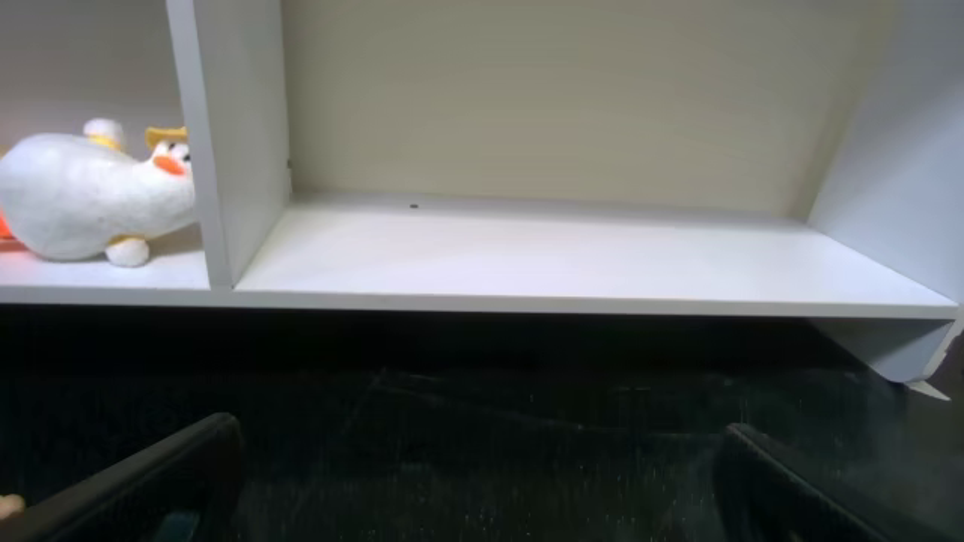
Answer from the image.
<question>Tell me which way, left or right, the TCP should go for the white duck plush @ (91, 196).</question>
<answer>Left.</answer>
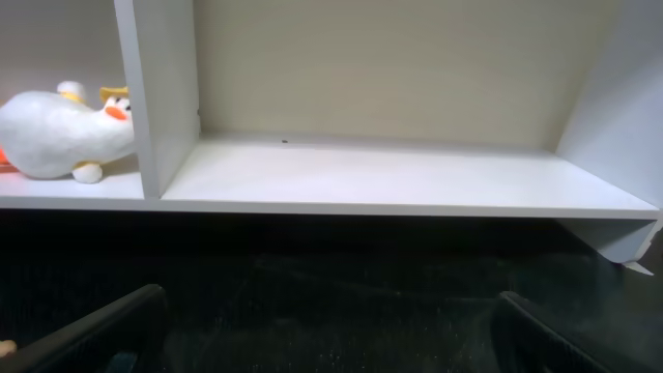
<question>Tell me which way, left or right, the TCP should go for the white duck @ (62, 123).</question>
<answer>Left.</answer>
